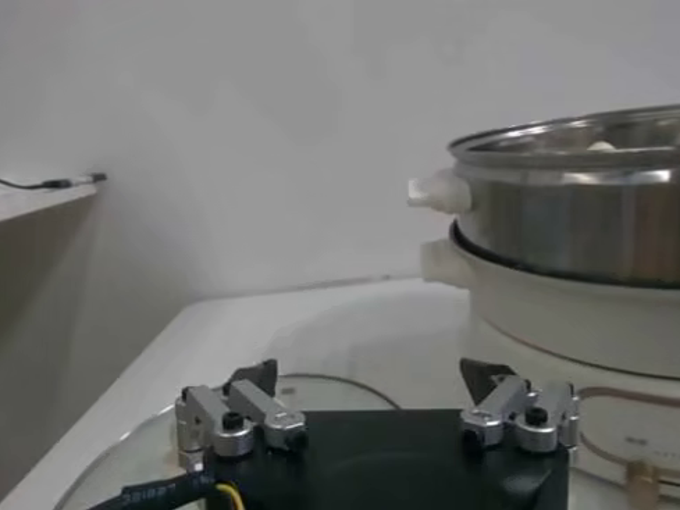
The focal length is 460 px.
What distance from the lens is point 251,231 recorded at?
709 millimetres

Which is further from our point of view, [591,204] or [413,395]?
[413,395]

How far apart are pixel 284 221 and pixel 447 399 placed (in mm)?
387

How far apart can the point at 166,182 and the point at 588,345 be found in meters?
0.614

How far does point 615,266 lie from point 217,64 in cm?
57.5

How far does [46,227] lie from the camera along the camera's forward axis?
0.727m

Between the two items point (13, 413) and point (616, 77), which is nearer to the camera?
point (616, 77)

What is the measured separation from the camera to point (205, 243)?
2.359 ft

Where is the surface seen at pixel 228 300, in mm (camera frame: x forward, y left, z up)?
(719, 174, -72)

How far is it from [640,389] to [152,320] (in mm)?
702

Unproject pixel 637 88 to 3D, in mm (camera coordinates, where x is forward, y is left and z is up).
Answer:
(601, -398, 223)

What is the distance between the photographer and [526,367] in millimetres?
316

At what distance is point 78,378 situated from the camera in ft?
2.642

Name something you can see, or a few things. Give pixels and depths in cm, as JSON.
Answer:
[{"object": "steamer", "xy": [634, 236], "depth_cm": 23.5}]

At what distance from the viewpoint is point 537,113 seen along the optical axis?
62.4cm

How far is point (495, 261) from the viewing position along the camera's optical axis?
1.011 ft

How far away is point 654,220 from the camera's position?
227 millimetres
